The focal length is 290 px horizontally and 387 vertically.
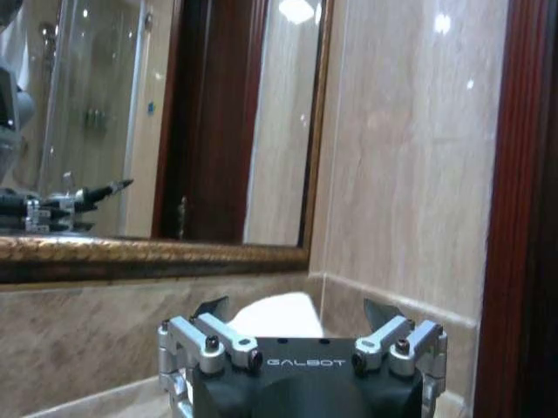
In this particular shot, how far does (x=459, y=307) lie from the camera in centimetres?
57.6

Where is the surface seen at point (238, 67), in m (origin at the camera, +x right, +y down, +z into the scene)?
(-0.182, -0.464, 1.191)

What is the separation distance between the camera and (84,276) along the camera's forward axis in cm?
38.5

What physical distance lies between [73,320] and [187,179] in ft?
3.598

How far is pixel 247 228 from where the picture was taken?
1.028m

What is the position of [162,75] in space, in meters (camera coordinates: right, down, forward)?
(-0.682, -0.595, 1.611)

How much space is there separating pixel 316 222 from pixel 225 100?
0.678 m

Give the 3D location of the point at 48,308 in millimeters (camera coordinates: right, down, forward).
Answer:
(-296, 91, 357)

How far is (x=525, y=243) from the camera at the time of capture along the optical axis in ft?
1.639

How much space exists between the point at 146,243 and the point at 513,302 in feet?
2.082

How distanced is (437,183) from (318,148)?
0.921ft

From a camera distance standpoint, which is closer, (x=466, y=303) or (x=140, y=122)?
(x=466, y=303)

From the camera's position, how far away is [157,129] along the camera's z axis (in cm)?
159.0

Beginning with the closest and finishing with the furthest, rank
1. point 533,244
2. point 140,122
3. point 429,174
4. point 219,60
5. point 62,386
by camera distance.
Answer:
point 62,386, point 533,244, point 429,174, point 219,60, point 140,122

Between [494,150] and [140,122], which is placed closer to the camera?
[494,150]

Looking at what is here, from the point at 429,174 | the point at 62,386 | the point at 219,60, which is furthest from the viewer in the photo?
the point at 219,60

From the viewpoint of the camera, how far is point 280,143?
0.970 meters

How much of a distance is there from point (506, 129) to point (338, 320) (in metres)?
0.481

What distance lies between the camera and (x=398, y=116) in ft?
2.304

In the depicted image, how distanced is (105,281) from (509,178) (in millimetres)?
701

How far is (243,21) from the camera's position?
123.4 centimetres

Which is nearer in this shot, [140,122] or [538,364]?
[538,364]

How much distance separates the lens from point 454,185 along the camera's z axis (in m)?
0.605
